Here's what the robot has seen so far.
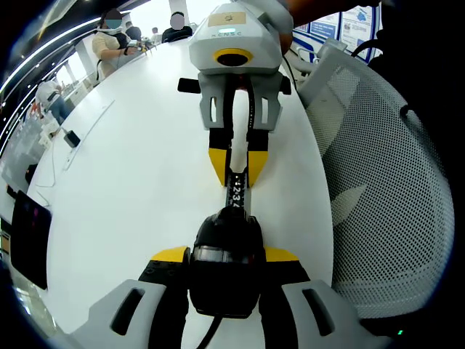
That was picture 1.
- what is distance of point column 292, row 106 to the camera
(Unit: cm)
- 28 cm
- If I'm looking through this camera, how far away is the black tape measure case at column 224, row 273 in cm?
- 7 cm
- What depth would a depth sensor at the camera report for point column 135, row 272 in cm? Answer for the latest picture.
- 14 cm
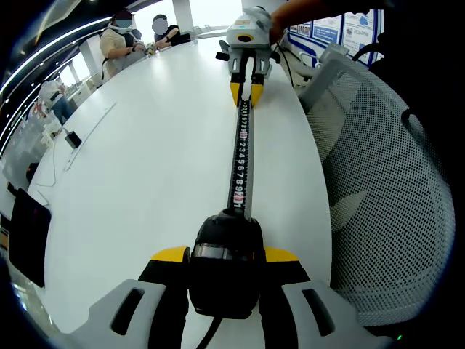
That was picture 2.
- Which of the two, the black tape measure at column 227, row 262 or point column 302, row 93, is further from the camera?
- point column 302, row 93
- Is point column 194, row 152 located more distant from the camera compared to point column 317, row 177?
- yep
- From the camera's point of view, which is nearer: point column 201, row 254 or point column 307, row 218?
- point column 201, row 254
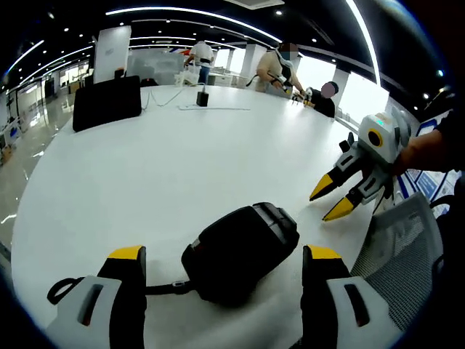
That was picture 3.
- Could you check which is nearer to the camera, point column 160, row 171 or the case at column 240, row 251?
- the case at column 240, row 251
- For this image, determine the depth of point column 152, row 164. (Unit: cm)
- 24 cm
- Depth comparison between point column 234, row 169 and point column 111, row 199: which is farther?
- point column 234, row 169
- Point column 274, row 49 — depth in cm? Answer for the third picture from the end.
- 8 cm
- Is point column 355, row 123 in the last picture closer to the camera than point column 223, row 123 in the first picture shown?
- nope
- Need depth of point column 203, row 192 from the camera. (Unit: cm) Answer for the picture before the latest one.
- 20 cm
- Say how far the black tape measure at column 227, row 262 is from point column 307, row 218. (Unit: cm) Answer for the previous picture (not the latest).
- 14 cm
